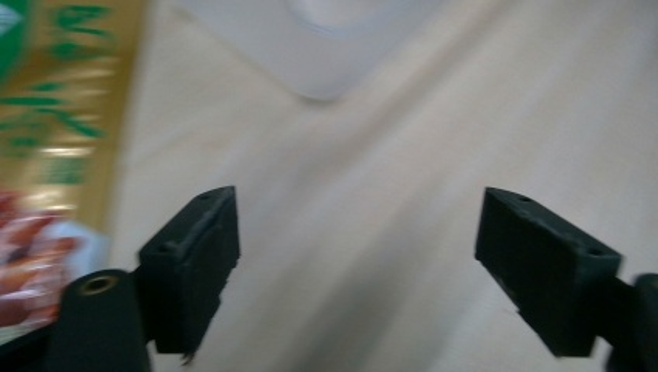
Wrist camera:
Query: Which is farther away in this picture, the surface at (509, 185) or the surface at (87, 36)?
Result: the surface at (87, 36)
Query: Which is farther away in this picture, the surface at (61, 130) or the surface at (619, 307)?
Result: the surface at (61, 130)
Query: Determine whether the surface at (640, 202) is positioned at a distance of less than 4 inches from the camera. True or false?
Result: false
